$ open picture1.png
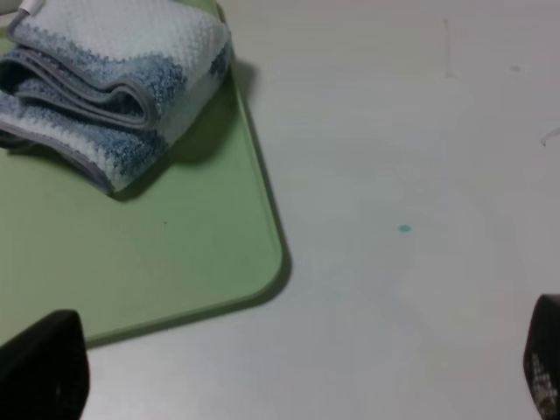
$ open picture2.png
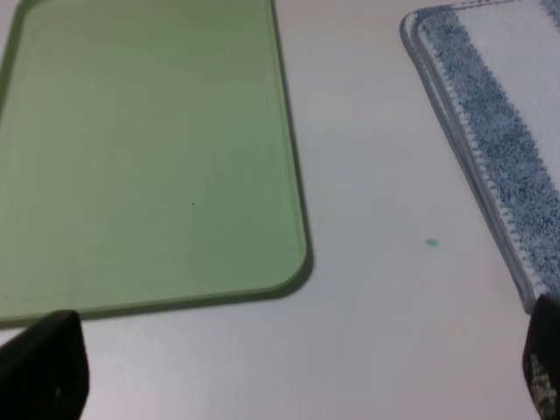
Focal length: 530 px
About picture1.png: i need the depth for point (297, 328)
14.6 inches

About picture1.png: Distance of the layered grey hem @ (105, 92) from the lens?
16.7 inches

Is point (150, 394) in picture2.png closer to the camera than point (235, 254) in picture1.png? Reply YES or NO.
YES

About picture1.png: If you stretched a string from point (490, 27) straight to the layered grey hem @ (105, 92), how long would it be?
14.6 inches

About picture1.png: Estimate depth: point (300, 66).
20.5 inches

